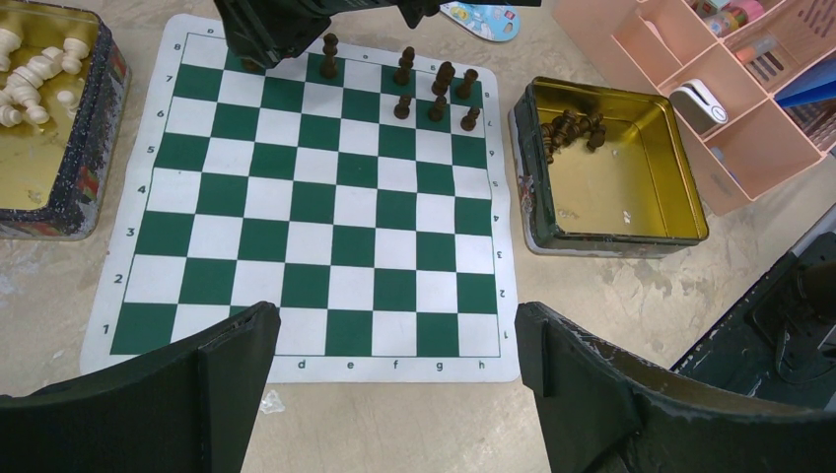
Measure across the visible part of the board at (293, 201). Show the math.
True span ≈ 33.4 cm
Edges: (123, 193), (509, 213)
Span in the image = √((509 - 123)² + (213 - 193)²) = 387 px
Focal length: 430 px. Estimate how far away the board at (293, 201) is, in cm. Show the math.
Depth = focal length · true span / span in the image = 430 · 33.4 / 387 = 37.1 cm
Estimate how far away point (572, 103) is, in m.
0.459
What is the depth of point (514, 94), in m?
0.476
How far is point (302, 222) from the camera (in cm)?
36.3
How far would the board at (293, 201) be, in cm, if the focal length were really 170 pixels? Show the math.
Depth = focal length · true span / span in the image = 170 · 33.4 / 387 = 14.7 cm
